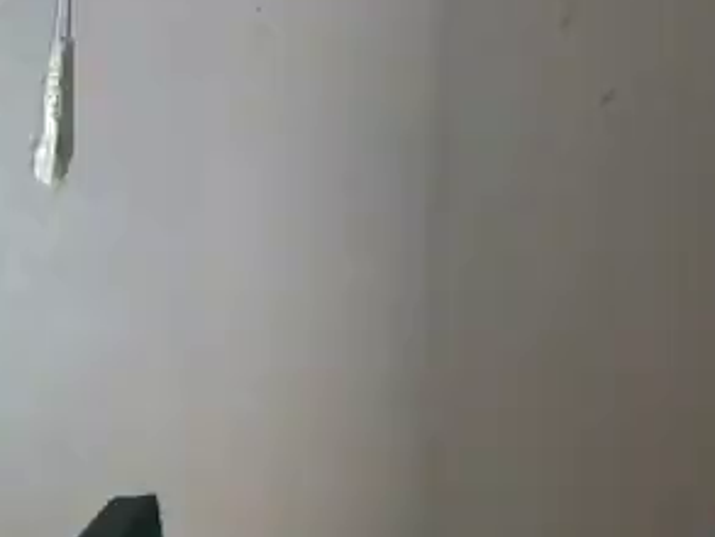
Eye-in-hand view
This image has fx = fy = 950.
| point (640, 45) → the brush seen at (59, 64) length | 366 millimeters. |
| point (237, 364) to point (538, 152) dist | 243 millimeters. |
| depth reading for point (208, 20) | 598 millimeters. |
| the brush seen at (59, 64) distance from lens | 624 millimeters. |
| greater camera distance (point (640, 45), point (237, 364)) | Point (237, 364). |
